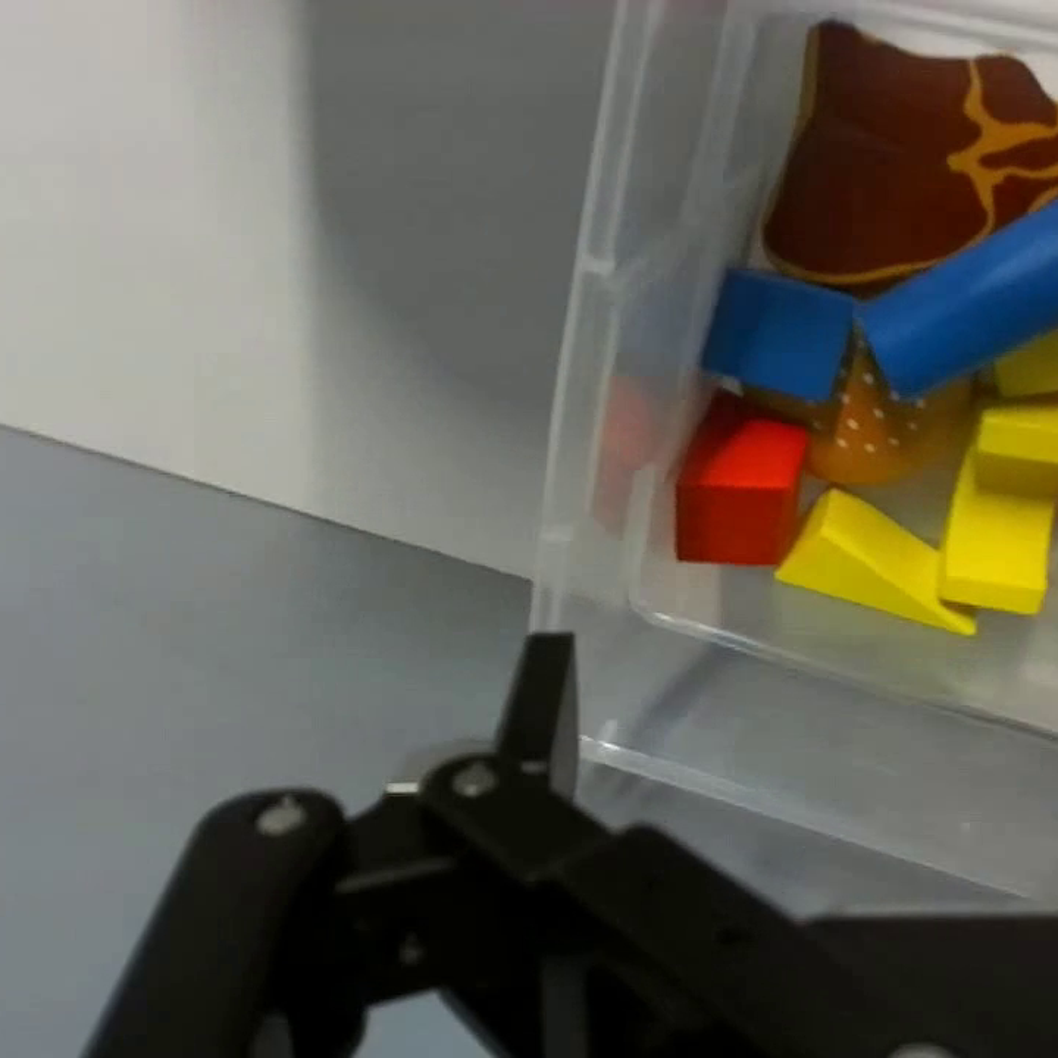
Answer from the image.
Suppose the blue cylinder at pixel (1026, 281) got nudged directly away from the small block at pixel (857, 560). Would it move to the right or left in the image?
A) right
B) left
A)
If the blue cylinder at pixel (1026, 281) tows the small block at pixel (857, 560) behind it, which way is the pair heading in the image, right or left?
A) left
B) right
B)
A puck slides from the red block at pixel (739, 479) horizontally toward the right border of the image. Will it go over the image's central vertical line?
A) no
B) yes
A)
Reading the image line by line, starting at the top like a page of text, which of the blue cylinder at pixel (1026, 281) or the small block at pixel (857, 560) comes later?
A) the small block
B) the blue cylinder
A)
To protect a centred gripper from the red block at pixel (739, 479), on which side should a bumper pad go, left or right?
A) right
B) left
A)
